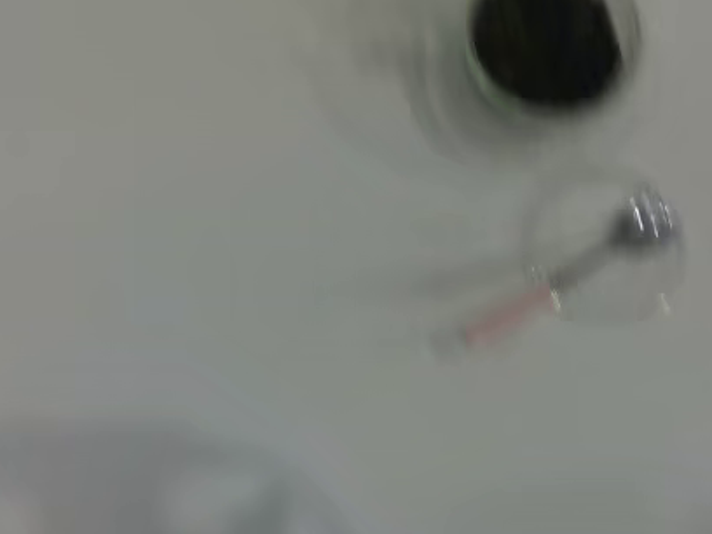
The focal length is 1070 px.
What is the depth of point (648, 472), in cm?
57.1
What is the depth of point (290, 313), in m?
0.539
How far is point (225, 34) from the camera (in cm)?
54.1
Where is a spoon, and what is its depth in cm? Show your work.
Position in the image: (644, 225)
Opposite edges: (487, 344), (669, 206)
Size in pixels = sqrt((669 - 487)^2 + (344 - 206)^2) = 228 px
Real size: about 12.6 cm
Distance from the camera = focal length * real size / size in pixels = 1070 * 12.6 / 228 = 59.1 cm
